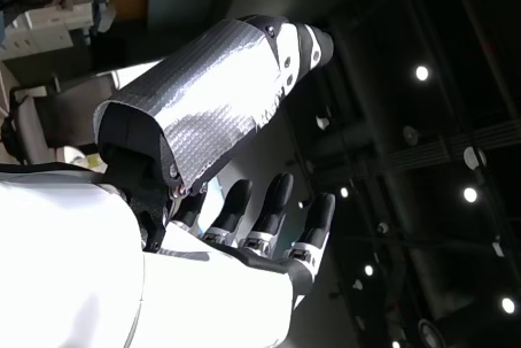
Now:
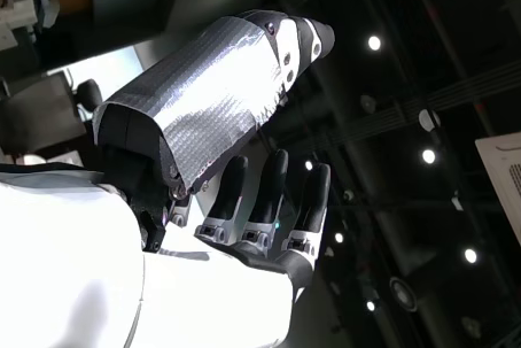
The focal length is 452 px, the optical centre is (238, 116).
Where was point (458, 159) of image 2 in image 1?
[503, 202]
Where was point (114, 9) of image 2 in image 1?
[166, 20]
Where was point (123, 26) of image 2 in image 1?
[173, 37]
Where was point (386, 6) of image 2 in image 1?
[437, 37]
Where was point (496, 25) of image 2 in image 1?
out of view
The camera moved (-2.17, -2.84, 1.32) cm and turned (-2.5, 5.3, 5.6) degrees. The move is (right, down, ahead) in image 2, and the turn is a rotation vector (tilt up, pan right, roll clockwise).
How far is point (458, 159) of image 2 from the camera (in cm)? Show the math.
Same point in image 1: (503, 202)
Lens distortion: small
With the camera's turn undone = (503, 202) rotated by (2.5, -5.3, -5.6) degrees = (454, 155)
Shift in x = 454 − 458 = -4 px, too small to triangulate
Depth by eye ≈ 360.4 cm
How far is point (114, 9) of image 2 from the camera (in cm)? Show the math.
Same point in image 1: (166, 20)
Lens distortion: small
With the camera's turn undone = (166, 20) rotated by (2.5, -5.3, -5.6) degrees = (111, 7)
Shift in x = 111 − 114 = -3 px, too small to triangulate
Depth by eye ≈ 430.0 cm
